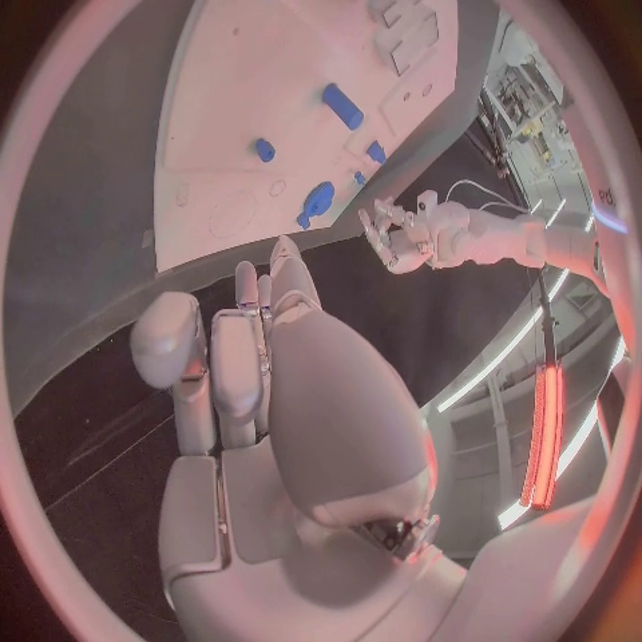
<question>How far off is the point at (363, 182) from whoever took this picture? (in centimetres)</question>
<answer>28.4 cm.</answer>
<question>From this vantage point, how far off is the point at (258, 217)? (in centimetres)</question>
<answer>23.0 cm.</answer>
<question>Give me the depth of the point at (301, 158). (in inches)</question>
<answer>7.2 in.</answer>
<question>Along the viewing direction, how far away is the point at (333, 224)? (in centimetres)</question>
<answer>46.0 cm.</answer>
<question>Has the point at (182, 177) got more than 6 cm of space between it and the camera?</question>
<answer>Yes.</answer>
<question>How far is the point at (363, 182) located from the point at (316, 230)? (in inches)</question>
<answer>6.4 in.</answer>
